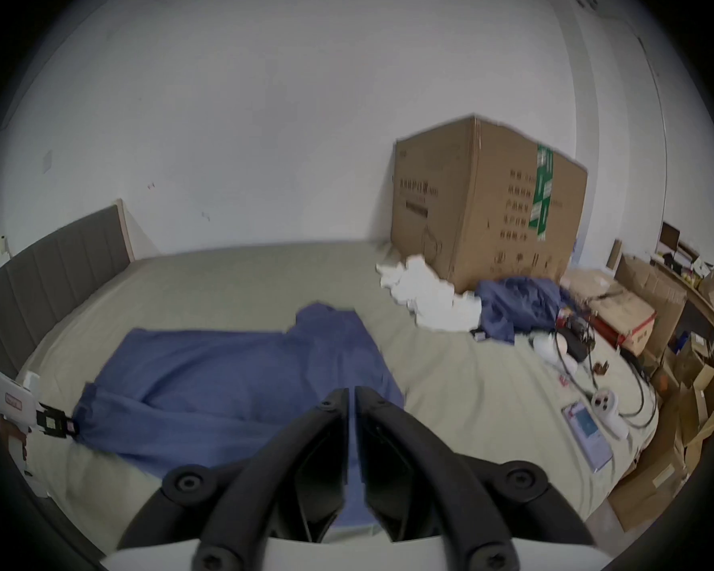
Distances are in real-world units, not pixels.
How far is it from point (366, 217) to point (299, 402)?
931 millimetres

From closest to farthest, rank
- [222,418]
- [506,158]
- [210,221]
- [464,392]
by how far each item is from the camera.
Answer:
[222,418]
[464,392]
[506,158]
[210,221]

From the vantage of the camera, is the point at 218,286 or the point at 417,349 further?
the point at 218,286

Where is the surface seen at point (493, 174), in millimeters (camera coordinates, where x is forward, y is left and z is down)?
(441, -325, -266)

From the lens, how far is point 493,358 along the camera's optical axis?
401mm

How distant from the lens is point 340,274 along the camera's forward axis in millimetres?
743

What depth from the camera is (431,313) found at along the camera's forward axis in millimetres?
501

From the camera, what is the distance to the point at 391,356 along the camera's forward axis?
41.9 centimetres

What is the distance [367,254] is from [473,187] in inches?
20.92

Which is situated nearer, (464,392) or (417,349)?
(464,392)

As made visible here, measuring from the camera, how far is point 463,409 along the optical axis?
0.305 metres

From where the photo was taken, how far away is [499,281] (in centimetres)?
57.8

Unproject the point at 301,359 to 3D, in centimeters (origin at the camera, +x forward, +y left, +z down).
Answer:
(40.1, 10.2, 13.8)

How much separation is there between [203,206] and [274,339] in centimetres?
90.9

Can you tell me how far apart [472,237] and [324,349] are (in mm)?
437

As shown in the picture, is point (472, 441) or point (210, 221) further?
point (210, 221)

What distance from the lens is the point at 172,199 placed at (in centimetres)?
86.7

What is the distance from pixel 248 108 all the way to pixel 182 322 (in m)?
0.936

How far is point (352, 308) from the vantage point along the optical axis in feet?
1.843

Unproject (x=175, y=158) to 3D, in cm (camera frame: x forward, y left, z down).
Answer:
(77.4, 89.4, -63.7)

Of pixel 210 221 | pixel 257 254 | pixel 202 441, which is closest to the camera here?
pixel 202 441

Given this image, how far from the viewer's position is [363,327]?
1.561 feet

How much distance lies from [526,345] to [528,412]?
0.640 feet
